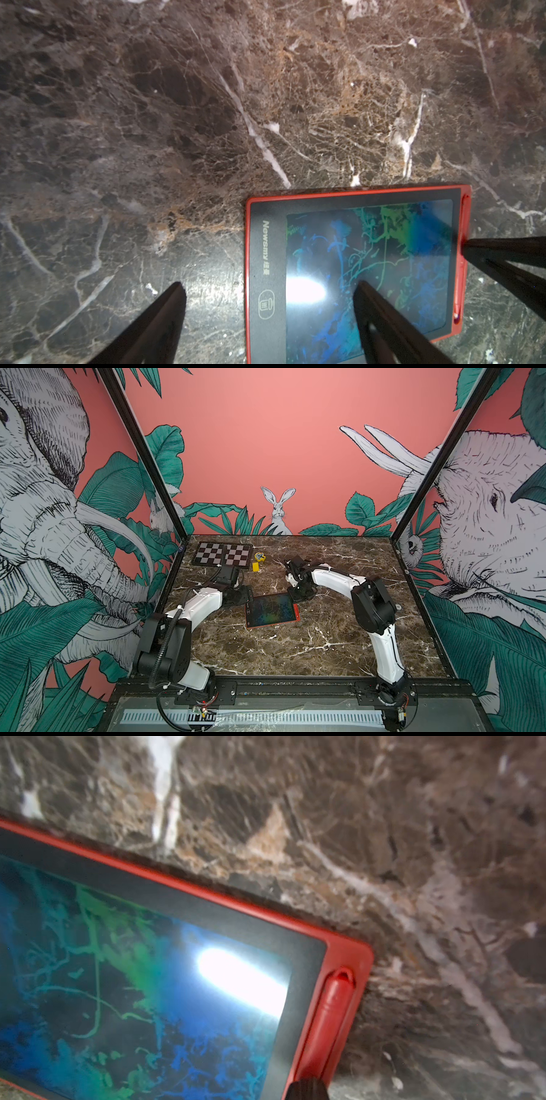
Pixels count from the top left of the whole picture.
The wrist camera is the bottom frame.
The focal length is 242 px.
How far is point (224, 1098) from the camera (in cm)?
11.1
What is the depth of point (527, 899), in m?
0.07
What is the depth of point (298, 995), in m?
0.09
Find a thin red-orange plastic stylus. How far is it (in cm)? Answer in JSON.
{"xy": [333, 1018], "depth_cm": 8.4}
